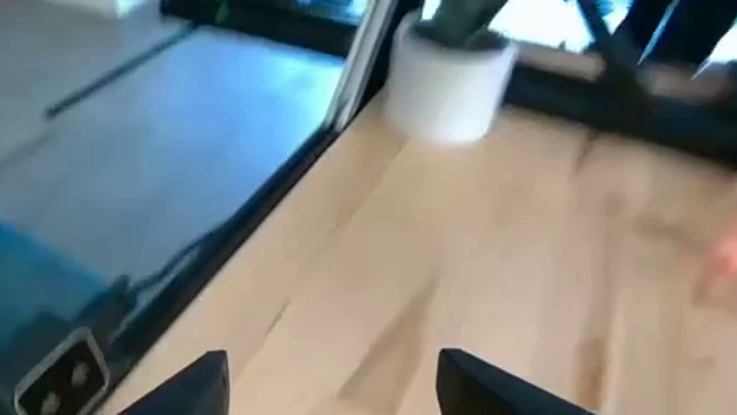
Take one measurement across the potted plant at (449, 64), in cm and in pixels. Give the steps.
Real span ≈ 9.1 cm
Endpoints: (393, 56), (509, 74)
Span in pixels = √((509 − 393)² + (74 − 56)²) = 117 px
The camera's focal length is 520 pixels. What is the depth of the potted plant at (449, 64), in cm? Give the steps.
Distance from the camera = focal length × real span / span in pixels = 520 × 9.1 / 117 = 40.4 cm
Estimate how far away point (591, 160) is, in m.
0.419
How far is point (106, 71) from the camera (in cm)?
222.7
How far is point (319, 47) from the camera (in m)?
0.527
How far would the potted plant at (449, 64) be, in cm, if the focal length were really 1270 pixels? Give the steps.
Distance from the camera = focal length × real span / span in pixels = 1270 × 9.1 / 117 = 98.8 cm
